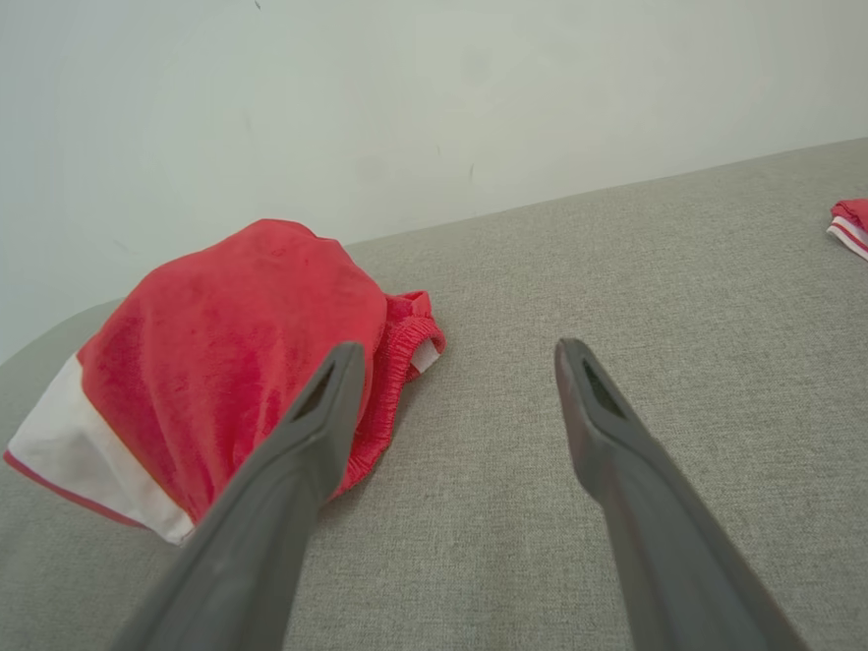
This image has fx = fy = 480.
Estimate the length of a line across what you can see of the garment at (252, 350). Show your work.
Physical size ~ 15.8 cm
Opposite edges: (150, 527), (317, 238)
Apparent size = sqrt((317 - 150)**2 + (527 - 238)**2) = 334 px
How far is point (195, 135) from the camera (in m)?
0.62
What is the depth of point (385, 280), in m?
0.39
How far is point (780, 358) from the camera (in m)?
0.22
